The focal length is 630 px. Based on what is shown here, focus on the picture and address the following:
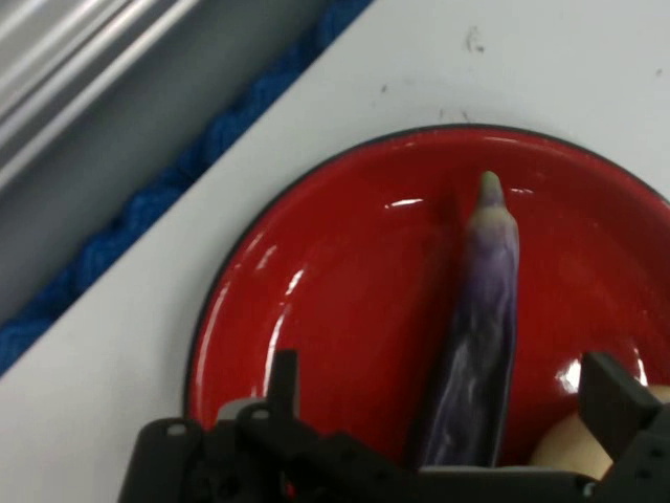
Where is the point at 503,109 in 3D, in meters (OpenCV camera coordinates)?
(0.087, -0.074, 0.331)

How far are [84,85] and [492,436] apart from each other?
0.270 m

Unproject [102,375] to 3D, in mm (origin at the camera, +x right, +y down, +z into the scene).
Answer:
(-111, 59, 303)

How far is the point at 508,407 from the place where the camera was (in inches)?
10.61

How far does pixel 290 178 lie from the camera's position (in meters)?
0.323

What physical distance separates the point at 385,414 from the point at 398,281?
63mm

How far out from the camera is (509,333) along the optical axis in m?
0.277

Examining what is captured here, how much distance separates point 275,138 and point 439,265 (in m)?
0.106

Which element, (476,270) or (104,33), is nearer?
(476,270)

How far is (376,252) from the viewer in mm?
310

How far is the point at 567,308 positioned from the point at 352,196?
0.115 m

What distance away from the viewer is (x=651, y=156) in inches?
12.77

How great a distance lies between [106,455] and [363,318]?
13.4 centimetres

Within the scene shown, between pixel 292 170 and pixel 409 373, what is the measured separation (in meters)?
0.117

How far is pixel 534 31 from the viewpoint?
0.341 m

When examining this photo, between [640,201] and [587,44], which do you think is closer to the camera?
[640,201]

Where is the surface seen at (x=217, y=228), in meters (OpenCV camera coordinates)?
(-0.060, -0.011, 0.318)

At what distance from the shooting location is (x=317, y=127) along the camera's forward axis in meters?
0.330

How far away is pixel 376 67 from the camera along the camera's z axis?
337 mm

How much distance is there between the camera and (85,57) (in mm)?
335
